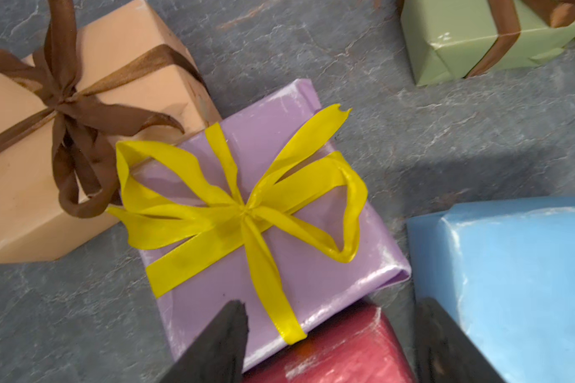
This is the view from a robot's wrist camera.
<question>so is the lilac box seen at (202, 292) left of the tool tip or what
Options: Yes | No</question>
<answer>Yes</answer>
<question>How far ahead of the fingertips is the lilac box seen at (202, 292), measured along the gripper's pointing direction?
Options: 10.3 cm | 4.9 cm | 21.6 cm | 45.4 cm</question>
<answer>4.9 cm</answer>
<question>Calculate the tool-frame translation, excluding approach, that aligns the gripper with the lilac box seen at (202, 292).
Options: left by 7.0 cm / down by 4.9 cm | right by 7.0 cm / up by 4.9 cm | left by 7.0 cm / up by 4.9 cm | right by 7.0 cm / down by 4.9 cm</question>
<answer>left by 7.0 cm / down by 4.9 cm</answer>
